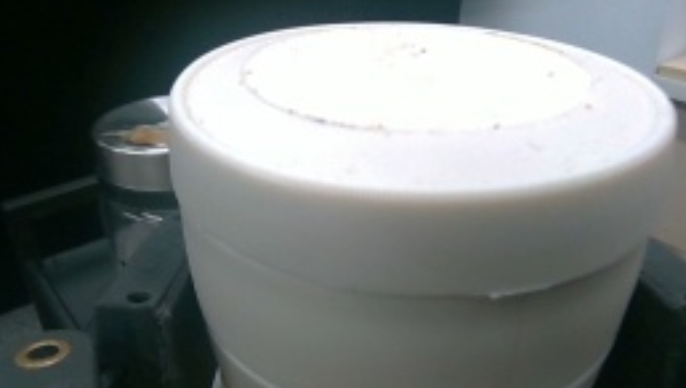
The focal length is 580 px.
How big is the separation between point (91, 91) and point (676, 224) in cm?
133.0

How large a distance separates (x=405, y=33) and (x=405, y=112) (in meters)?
0.027

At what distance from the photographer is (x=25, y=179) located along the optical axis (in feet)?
3.863

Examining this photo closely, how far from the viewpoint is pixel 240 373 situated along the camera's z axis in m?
0.071

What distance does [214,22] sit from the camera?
4.260ft

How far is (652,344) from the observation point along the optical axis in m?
0.080

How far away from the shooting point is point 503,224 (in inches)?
2.09

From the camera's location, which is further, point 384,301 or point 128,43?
point 128,43

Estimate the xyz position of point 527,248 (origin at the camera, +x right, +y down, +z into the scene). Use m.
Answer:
(0.017, 0.005, 0.055)

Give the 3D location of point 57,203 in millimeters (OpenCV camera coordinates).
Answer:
(-140, 5, 281)

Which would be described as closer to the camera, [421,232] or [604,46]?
[421,232]

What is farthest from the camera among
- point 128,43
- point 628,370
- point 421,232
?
point 128,43

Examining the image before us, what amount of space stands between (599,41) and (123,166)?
4.382 feet

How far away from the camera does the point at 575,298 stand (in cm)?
6.1

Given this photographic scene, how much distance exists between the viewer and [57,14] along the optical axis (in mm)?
1102

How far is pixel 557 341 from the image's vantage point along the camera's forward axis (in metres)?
0.063

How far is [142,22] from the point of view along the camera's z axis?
1203 millimetres

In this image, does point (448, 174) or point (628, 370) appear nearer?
point (448, 174)

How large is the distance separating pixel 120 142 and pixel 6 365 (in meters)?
0.123

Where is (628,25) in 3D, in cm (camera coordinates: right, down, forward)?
(60.9, -36.0, 123.8)

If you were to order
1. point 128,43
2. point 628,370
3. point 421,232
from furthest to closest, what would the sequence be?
1. point 128,43
2. point 628,370
3. point 421,232

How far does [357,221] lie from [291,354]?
0.76 inches
